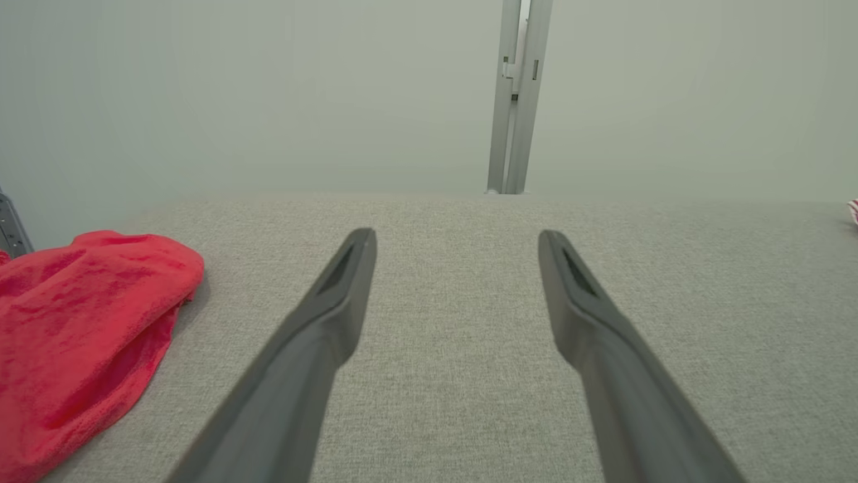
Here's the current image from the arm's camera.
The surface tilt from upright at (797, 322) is 90°.
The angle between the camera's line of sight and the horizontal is 34°.
